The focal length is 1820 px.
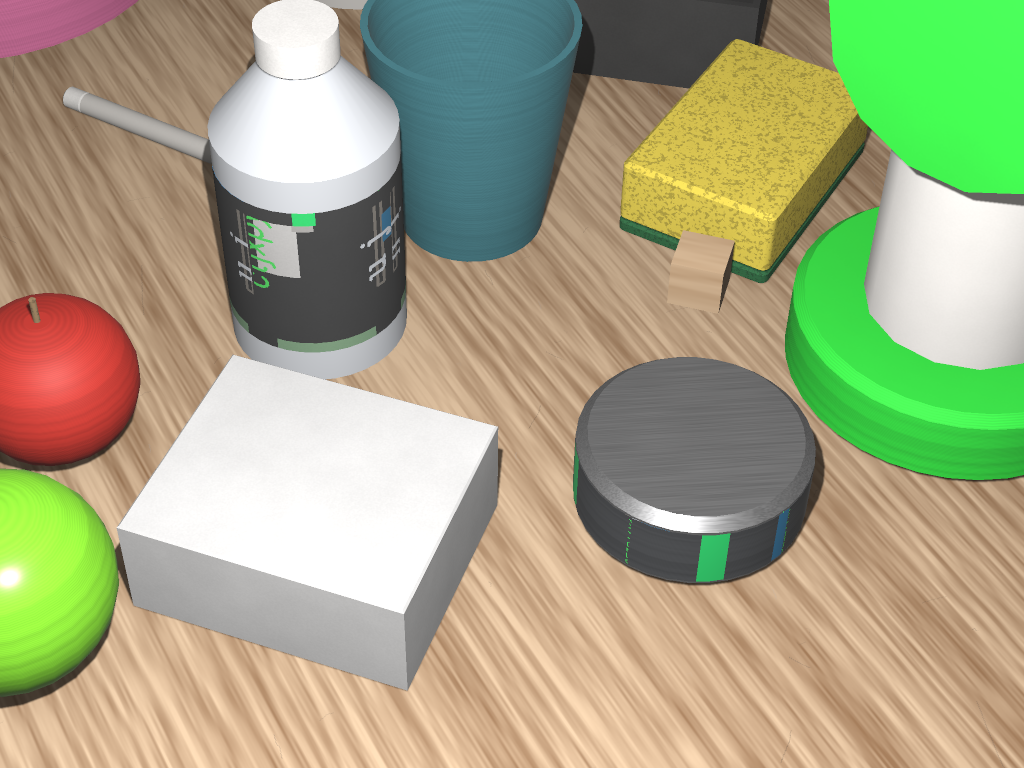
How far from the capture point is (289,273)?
0.67 metres

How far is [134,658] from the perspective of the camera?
61.4cm

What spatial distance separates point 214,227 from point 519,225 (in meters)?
0.13

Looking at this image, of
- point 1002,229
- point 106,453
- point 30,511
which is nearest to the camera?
point 30,511

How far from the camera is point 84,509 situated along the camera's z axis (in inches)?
23.20

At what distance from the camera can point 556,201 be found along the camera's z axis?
785 mm

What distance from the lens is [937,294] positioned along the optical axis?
25.57 inches

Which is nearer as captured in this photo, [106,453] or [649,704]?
[649,704]

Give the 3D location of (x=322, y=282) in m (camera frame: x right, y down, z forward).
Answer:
(-0.070, -0.037, 0.672)

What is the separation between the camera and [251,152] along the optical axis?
2.099 feet

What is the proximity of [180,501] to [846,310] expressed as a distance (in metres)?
0.26

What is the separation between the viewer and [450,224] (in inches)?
29.15

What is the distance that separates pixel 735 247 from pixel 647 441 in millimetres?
136

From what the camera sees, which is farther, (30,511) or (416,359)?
(416,359)

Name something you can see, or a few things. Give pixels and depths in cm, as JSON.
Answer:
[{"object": "can", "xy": [692, 469], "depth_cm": 63.0}, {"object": "sponge", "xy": [744, 157], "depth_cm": 75.0}]

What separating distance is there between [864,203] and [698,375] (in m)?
0.17

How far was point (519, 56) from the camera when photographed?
75.6 cm

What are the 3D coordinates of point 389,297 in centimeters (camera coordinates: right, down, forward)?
(-4.7, -3.3, 69.9)
